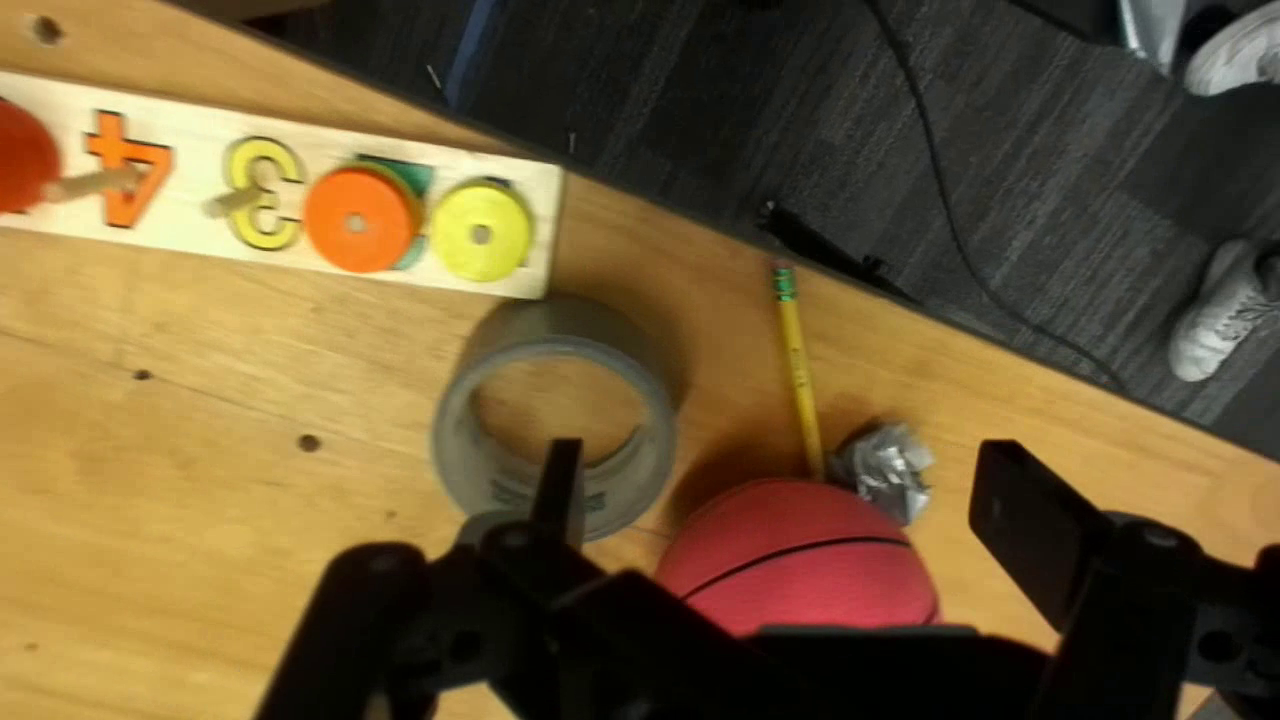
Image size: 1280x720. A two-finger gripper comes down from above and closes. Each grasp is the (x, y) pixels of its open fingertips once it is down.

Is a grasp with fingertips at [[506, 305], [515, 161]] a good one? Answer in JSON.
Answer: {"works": false, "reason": "slips"}

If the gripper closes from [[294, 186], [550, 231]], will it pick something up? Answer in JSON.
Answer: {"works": true}

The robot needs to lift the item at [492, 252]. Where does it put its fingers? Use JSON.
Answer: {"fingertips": [[393, 304], [404, 126]]}

